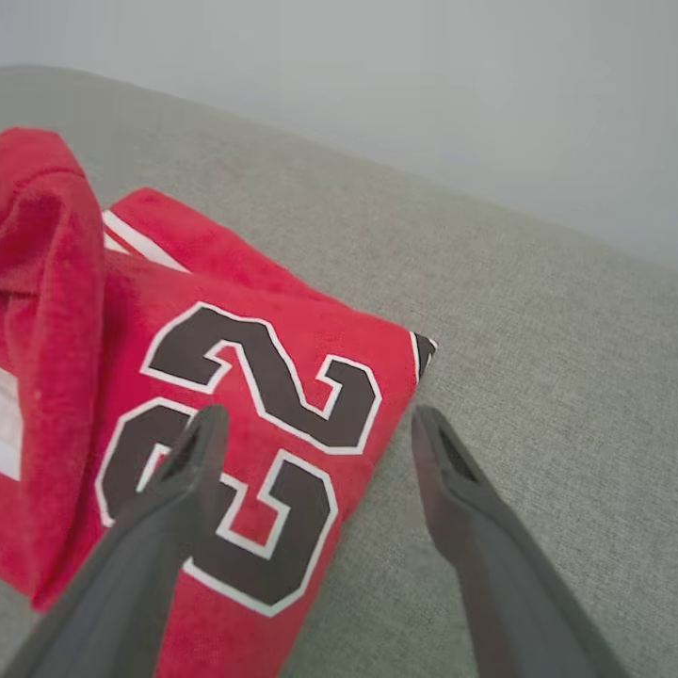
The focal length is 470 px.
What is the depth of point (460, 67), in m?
0.483
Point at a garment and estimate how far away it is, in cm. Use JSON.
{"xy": [40, 460], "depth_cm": 14.3}
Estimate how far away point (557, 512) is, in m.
0.176
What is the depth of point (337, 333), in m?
0.187
